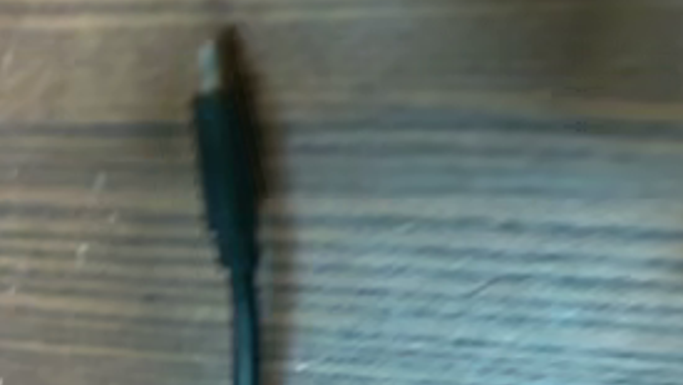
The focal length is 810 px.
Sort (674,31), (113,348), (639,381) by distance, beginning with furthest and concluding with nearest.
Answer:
1. (113,348)
2. (639,381)
3. (674,31)

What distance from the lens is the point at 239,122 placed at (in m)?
0.122

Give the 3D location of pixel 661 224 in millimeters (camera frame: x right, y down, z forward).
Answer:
(47, 5, 115)

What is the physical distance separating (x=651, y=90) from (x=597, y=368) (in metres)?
0.046

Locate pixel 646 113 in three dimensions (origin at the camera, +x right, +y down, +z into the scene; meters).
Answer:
(0.043, -0.011, 0.110)

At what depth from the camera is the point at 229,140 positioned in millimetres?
121

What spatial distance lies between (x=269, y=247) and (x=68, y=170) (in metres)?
0.036

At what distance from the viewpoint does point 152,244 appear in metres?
0.137

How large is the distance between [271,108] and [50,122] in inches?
1.48

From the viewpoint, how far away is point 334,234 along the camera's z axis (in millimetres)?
128

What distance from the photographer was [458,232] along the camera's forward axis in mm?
123

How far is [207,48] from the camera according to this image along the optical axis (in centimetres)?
12.1

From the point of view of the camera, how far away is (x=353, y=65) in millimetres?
117

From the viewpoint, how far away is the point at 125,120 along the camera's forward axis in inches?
5.07

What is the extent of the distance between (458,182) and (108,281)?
64mm

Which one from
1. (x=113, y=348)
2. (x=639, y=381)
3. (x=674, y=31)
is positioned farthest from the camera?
(x=113, y=348)

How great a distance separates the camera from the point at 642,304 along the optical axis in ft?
0.395

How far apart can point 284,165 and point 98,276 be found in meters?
0.041

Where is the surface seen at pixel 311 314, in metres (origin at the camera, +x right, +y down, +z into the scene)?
(-0.005, 0.020, 0.135)

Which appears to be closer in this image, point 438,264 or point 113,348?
point 438,264

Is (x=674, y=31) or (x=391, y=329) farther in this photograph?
(x=391, y=329)

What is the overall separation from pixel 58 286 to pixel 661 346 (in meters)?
0.101

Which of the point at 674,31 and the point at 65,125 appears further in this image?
the point at 65,125
